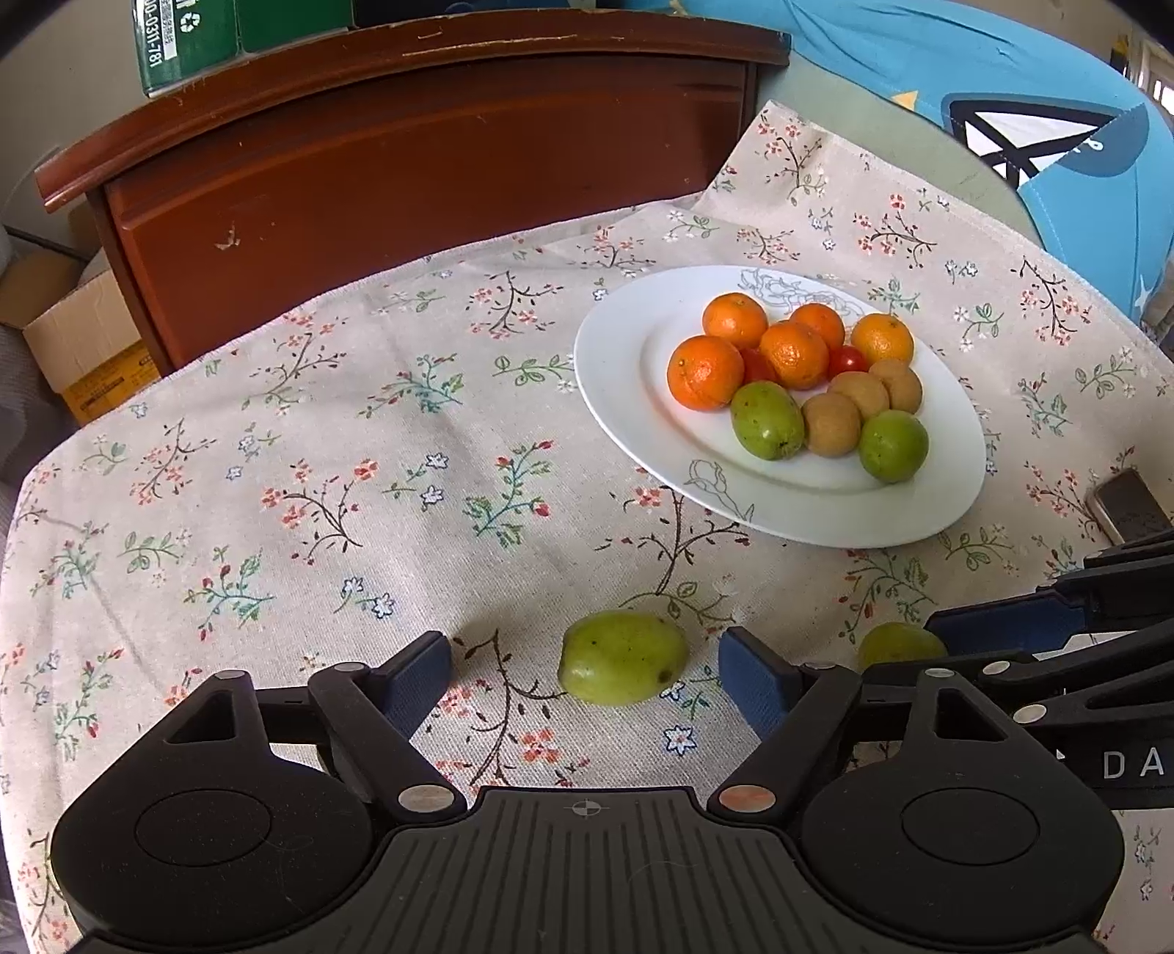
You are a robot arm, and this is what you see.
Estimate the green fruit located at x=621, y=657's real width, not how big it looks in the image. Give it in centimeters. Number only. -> 3.4
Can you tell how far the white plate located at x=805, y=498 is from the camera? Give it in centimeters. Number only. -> 19.4
